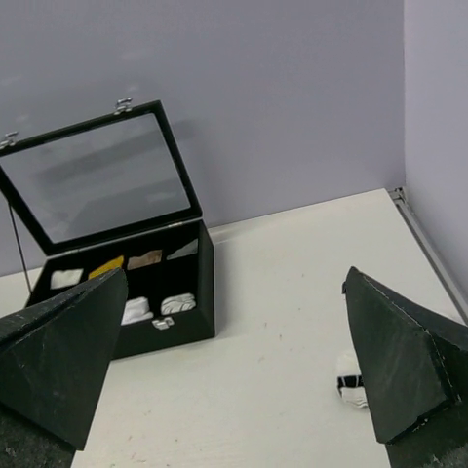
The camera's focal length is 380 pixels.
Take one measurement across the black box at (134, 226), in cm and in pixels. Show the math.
True size ≈ 34.9 cm
Edge pixels: (48, 256), (199, 205)
Size in pixels = √((199 − 48)² + (256 − 205)²) = 159 px
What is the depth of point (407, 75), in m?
0.668
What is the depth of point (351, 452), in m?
0.458
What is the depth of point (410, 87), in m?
0.664
